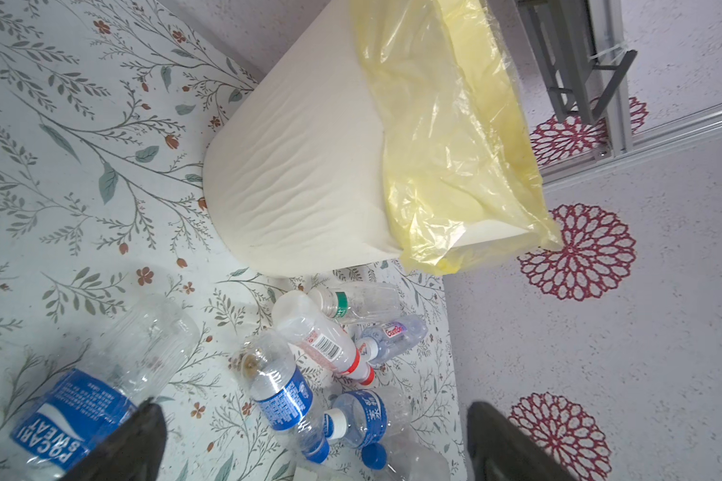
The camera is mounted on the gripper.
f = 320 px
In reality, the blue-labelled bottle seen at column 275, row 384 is 5.3 cm wide.
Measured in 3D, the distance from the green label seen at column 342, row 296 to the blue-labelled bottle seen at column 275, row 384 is 16.4 cm.
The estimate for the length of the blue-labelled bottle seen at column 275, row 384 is 15.8 cm.
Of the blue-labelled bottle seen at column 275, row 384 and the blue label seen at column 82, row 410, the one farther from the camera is the blue-labelled bottle.
